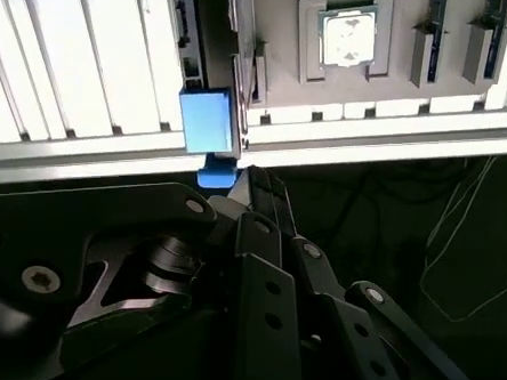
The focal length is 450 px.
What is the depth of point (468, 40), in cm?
29.9
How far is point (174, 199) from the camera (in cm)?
11.3
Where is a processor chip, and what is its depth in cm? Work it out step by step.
Position in the image: (346, 30)
Edge pixels: (347, 9), (350, 66)
Size in pixels = √((350 − 347)² + (66 − 9)²) = 57 px
Physical size ≈ 3.5 cm
Depth = focal length × physical size / size in pixels = 450 × 3.5 / 57 = 27.6 cm
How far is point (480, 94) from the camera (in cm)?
32.2
